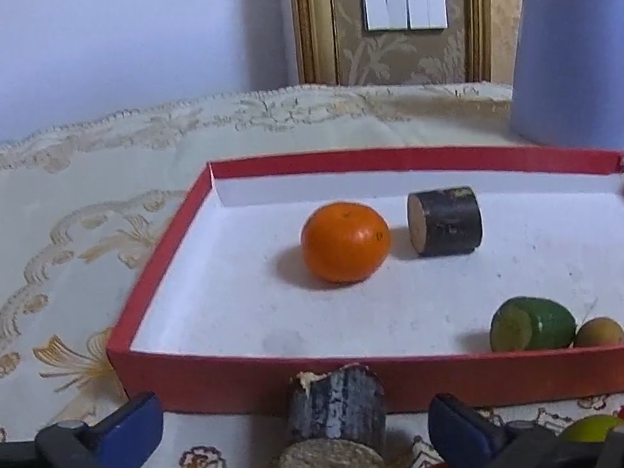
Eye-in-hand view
Test: the orange fruit at (347,239) width greater than 20 mm? Reply YES or NO. -> YES.
Quick one: depth of the blue kettle, in millimetres? Reply in plain English. -> In this image, the depth of the blue kettle is roughly 344 mm.
